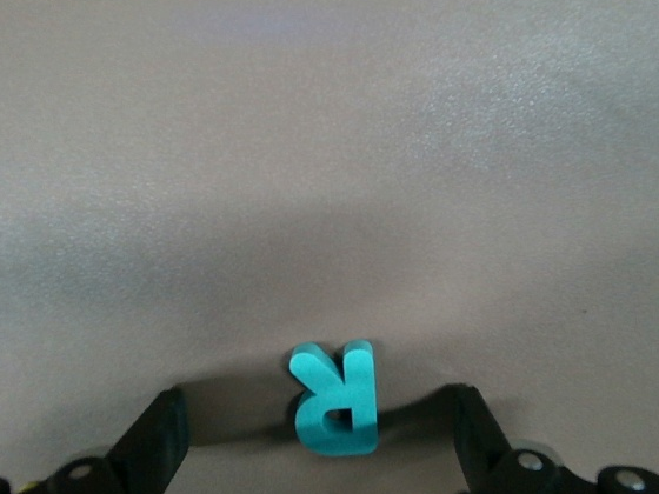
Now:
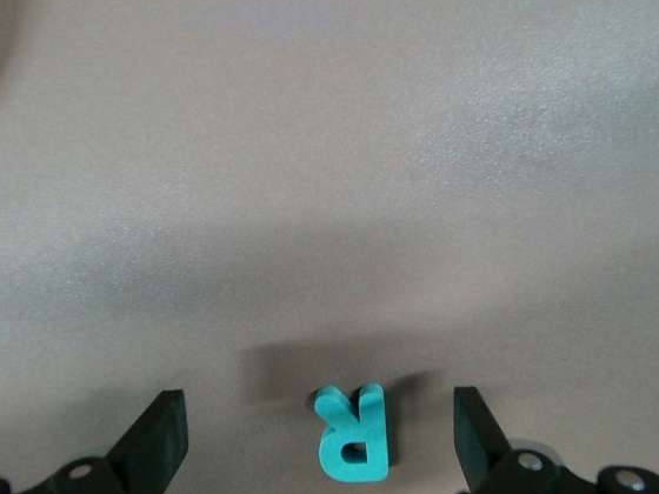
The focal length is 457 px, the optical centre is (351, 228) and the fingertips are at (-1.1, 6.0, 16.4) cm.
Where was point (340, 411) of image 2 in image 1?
[321, 371]
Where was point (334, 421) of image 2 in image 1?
[314, 384]
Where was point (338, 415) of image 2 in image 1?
[319, 376]
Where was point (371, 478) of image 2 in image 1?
[356, 450]
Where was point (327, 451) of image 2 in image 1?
[306, 418]
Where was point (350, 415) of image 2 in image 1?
[333, 376]
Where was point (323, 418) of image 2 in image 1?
[300, 379]
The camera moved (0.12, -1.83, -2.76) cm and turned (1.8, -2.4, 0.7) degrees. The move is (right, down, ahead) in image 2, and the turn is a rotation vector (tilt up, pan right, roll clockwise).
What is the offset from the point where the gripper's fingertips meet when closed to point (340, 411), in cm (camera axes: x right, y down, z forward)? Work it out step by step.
In image 1: (321, 371)
Lens distortion: small
With the camera's turn undone = (321, 371) rotated by (-1.8, 2.4, -0.7) degrees = (342, 387)
Parallax in y = 387 - 411 = -24 px
Pixels from centre = 387 - 228 = 159 px
Depth = (focal length * move down - pixels from centre * move ahead) / parallax = (457 * (-1.83) - 159 * (-2.76)) / (-24) = (-836.31 - (-438.84)) / (-24) = -397.47 / (-24) = 16.6 cm
Right of the camera = (x - centre x) * depth / focal length = (340 - 351) * 16.6 / 457 = -0.4 cm
Down from the camera = (y - centre y) * depth / focal length = (411 - 228) * 16.6 / 457 = 6.6 cm
From the fingertips = (right, down, depth) - fingertips = (-0.4, 6.6, 16.6) - (-1.1, 6.0, 16.4) = (0.7, 0.6, 0.2) cm
Between the fingers? yes
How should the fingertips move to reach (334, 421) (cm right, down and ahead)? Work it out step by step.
In image 1: (314, 384)
Lens distortion: small
With the camera's turn undone = (314, 384) rotated by (-1.8, 2.4, -0.7) degrees = (335, 400)
Parallax in y = 400 - 421 = -21 px
Pixels from centre = 400 - 228 = 172 px
Depth = (focal length * move down - pixels from centre * move ahead) / parallax = (457 * (-1.83) - 172 * (-2.76)) / (-21) = (-836.31 - (-474.72)) / (-21) = -361.59 / (-21) = 17.2 cm
Right of the camera = (x - centre x) * depth / focal length = (334 - 351) * 17.2 / 457 = -0.6 cm
Down from the camera = (y - centre y) * depth / focal length = (421 - 228) * 17.2 / 457 = 7.3 cm
From the fingertips = (right, down, depth) - fingertips = (-0.6, 7.3, 17.2) - (-1.1, 6.0, 16.4) = (0.5, 1.3, 0.8) cm
Between the fingers? maybe
